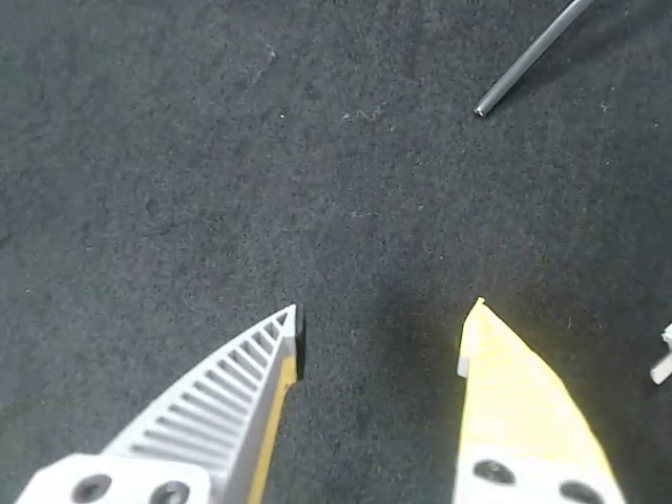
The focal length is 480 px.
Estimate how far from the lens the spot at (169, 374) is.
around 167 millimetres
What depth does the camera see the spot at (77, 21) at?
around 181 millimetres
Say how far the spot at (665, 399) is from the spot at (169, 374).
around 165 millimetres
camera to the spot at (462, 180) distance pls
around 165 millimetres
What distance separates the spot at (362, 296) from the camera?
around 164 millimetres
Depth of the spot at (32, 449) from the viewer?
around 167 millimetres
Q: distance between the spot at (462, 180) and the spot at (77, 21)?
around 155 millimetres
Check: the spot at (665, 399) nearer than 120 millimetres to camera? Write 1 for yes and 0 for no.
0
